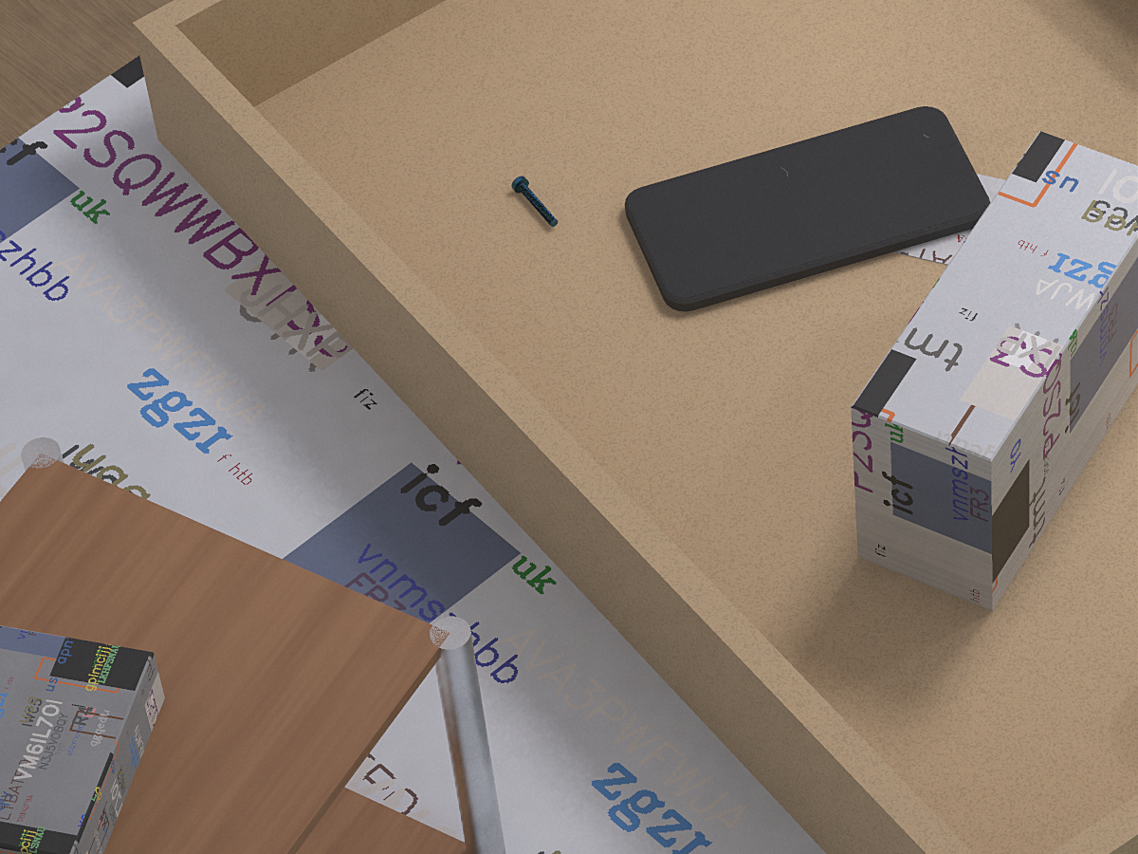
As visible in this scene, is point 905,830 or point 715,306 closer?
point 905,830

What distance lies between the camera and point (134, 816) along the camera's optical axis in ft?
5.252

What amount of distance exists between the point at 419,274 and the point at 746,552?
0.213m

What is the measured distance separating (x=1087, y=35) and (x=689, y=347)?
250 mm

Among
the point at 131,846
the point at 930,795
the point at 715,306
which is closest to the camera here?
the point at 131,846

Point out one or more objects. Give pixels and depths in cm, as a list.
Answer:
- bolt (533, 199): 196.7 cm
- phone (805, 208): 194.6 cm

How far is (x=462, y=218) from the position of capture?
6.463ft

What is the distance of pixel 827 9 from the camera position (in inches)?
80.08

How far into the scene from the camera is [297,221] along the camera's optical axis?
190.7 centimetres

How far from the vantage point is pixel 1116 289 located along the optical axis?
1803 millimetres

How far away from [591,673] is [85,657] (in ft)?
0.890

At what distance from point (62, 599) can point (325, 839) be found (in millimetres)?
166

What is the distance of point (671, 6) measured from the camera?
2043 mm

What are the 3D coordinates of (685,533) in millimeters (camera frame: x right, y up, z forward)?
(48, -44, 1848)

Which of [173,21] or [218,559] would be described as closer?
[218,559]

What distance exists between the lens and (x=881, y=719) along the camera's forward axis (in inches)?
70.12

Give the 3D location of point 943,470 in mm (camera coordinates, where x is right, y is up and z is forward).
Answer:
(147, -17, 1757)

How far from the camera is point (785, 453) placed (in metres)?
1.871
